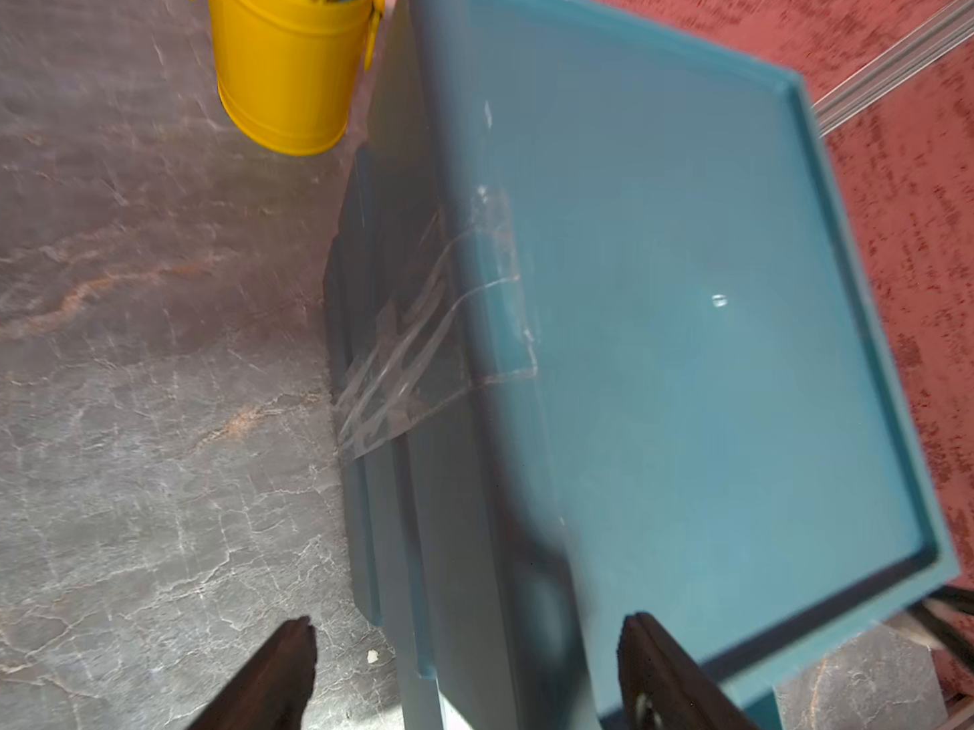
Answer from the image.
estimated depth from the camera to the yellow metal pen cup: 26 cm.
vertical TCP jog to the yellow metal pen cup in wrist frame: 13 cm up.
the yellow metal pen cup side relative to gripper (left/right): Left.
